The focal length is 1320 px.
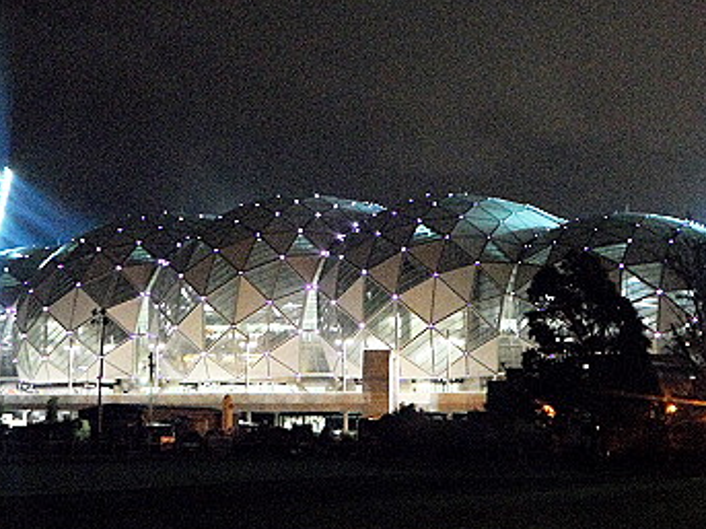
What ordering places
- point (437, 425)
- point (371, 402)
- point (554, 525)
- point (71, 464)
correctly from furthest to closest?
point (371, 402) > point (437, 425) > point (71, 464) > point (554, 525)

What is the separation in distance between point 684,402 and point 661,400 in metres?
2.47

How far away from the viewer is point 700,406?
4155 centimetres

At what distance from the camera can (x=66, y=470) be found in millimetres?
40395

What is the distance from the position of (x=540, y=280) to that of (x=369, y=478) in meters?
20.1

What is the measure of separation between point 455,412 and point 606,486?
49.4m

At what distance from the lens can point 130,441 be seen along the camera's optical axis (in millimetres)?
60533

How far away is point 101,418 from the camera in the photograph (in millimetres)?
66214

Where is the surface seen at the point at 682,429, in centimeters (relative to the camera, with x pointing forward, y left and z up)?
(4228, -1053, -526)

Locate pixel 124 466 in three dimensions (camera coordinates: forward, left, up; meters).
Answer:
(43.56, 7.46, -6.58)

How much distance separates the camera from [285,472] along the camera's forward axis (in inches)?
1520

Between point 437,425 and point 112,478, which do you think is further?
point 437,425

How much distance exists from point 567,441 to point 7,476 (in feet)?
78.2

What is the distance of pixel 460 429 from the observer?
175ft

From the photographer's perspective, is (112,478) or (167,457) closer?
(112,478)

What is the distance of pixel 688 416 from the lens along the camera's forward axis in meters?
43.6

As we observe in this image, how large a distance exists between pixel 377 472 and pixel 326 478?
4.55 meters

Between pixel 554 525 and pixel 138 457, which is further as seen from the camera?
pixel 138 457

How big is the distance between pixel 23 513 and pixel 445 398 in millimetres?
58959

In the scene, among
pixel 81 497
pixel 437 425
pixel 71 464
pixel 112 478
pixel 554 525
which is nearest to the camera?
pixel 554 525

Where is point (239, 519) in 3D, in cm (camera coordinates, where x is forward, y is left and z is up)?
(2108, 179, -403)

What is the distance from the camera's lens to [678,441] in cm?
4180

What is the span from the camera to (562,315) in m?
53.2
